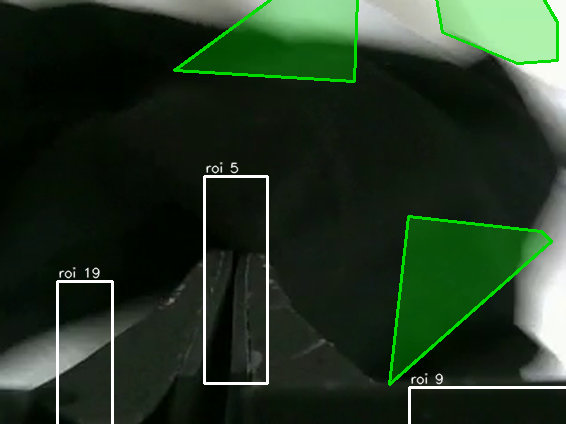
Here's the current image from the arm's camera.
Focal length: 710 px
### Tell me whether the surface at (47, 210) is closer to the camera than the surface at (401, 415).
Nope.

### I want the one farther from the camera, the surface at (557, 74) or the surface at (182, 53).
surface at (557, 74)

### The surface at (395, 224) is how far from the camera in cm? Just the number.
28.6

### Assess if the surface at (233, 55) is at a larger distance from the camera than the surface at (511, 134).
Nope.

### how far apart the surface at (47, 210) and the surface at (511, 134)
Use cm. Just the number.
21.6

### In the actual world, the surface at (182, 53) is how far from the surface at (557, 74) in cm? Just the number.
23.5

